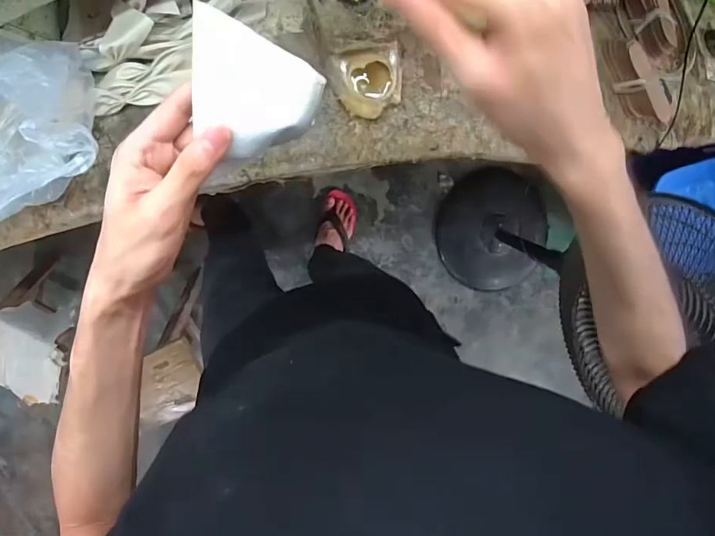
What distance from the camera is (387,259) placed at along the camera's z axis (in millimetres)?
1487

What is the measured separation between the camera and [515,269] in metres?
1.546

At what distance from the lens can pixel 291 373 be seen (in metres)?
0.318

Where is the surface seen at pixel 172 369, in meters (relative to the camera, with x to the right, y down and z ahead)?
(-0.428, 0.231, 1.019)

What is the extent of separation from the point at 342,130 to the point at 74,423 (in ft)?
1.839

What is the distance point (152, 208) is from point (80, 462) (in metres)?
0.223

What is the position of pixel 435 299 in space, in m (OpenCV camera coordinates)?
(0.259, 0.100, 1.551)

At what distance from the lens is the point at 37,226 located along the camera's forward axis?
67.6 centimetres

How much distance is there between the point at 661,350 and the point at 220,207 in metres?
1.212

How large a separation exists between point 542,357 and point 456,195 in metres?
0.700

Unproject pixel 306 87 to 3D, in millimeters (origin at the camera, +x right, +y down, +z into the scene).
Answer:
(-26, -101, 250)

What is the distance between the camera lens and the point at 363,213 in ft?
4.752

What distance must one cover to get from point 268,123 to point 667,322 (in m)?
0.302

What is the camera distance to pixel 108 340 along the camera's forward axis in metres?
0.285

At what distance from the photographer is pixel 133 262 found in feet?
0.821

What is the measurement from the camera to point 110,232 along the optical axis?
24.7cm

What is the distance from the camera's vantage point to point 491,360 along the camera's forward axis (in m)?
1.626

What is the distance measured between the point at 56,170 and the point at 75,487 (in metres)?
0.463
